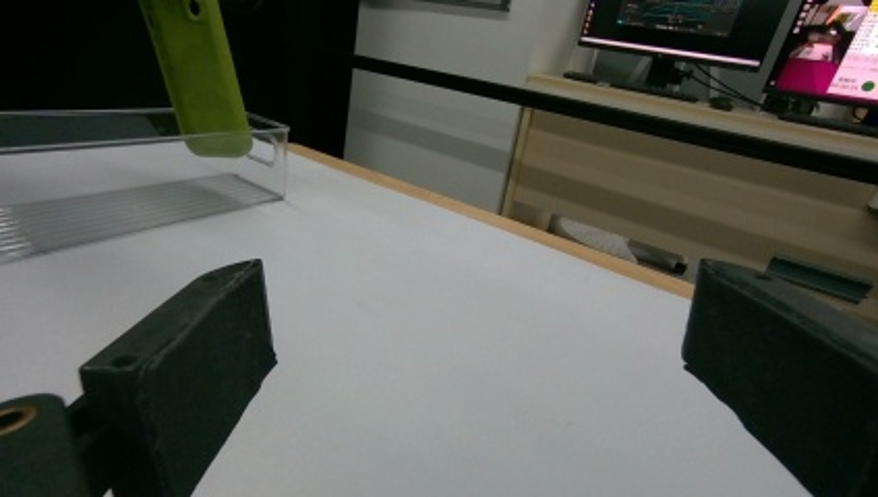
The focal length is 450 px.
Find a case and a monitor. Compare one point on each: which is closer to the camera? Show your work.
Case: pixel (197, 71), depth ~ 38.8 cm
Monitor: pixel (684, 32), depth ~ 149.4 cm
Depths: 38.8 < 149.4
Closer: case
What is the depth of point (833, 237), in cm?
112.6
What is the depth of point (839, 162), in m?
0.84
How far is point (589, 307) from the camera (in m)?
0.35
